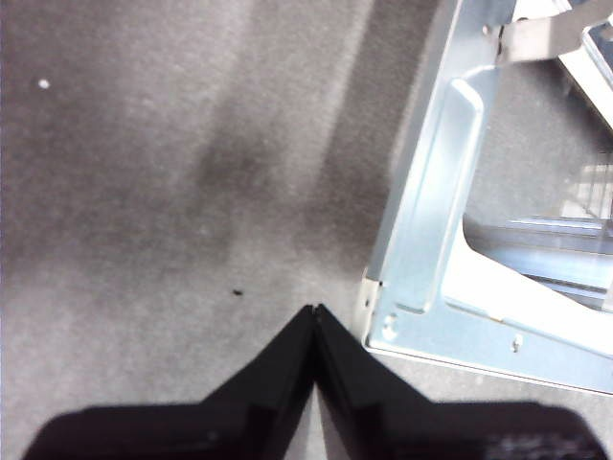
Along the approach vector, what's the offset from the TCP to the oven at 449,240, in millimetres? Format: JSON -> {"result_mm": 26}
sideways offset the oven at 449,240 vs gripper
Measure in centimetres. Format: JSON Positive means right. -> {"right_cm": 4.3}
